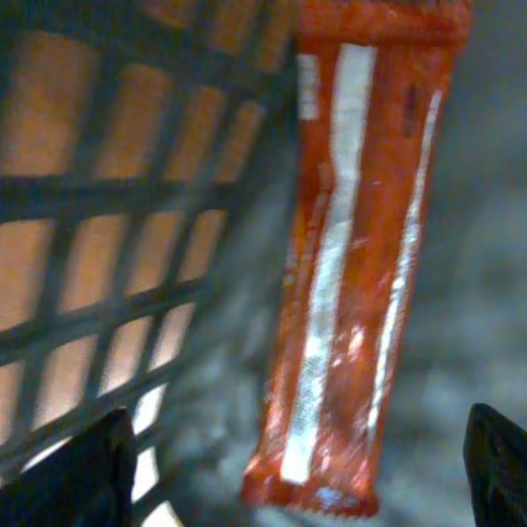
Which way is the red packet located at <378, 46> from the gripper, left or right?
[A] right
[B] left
A
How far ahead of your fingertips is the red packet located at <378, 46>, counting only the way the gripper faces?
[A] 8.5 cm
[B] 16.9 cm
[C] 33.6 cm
A
